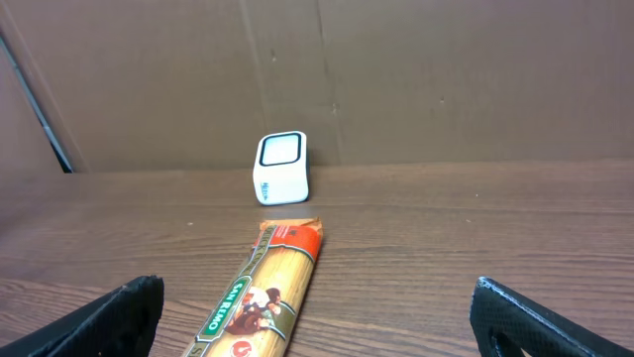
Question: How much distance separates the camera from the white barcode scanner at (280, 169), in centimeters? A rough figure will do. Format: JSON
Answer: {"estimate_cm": 53}

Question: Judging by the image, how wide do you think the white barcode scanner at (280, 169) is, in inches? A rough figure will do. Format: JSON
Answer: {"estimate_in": 4}

